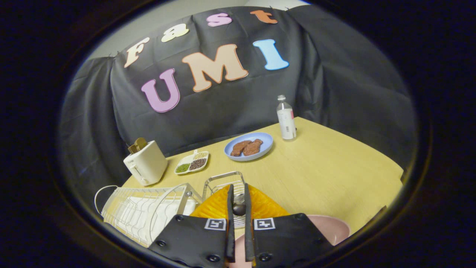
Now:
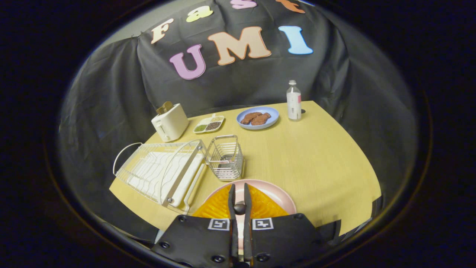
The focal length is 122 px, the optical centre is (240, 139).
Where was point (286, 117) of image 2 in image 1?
[281, 139]
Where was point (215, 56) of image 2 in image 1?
[190, 81]
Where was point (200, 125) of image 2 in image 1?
[181, 165]
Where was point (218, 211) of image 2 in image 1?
on the gripper
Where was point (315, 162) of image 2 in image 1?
[339, 178]
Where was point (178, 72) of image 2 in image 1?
[150, 104]
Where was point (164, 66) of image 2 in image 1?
[135, 96]
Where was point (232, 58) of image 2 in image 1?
[208, 83]
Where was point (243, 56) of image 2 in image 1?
[219, 79]
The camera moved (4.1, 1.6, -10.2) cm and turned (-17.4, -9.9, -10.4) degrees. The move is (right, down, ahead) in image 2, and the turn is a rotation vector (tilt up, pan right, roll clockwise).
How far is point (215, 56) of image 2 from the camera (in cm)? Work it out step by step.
In image 1: (190, 81)
Lens distortion: too large to triangulate
Depth by eye ≈ 62.5 cm
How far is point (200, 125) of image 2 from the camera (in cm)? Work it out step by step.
In image 1: (181, 165)
Lens distortion: too large to triangulate
Depth by eye ≈ 63.8 cm
